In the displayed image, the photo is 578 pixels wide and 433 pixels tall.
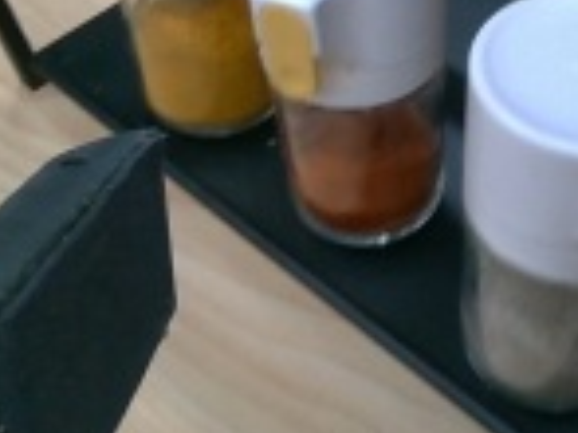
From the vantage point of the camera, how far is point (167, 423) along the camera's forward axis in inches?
12.32

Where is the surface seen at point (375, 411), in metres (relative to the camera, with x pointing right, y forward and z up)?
(0.031, 0.302, -0.067)

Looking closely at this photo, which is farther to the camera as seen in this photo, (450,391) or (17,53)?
(17,53)

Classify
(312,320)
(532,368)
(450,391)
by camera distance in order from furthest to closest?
(312,320) → (450,391) → (532,368)

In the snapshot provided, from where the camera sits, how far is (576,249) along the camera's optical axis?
19.9cm

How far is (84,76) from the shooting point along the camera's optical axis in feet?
1.336

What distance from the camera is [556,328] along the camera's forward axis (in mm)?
232

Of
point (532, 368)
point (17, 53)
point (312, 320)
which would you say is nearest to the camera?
point (532, 368)

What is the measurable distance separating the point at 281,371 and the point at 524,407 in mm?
88

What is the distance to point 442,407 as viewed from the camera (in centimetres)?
29.9

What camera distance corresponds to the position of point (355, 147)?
277 mm

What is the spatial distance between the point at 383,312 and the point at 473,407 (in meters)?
0.048

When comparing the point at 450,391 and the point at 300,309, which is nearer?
the point at 450,391

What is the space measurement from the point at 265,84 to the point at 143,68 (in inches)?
1.94

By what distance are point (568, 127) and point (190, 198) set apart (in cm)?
21.7

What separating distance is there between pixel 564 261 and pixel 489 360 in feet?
0.225

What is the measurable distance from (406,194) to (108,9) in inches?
8.31

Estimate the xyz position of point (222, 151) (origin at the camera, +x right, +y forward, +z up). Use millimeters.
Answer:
(-27, 366, 28)

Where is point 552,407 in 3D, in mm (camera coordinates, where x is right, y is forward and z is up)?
(84, 268, -60)

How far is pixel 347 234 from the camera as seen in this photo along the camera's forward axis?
315mm

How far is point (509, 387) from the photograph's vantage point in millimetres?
269

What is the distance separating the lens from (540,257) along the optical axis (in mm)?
207
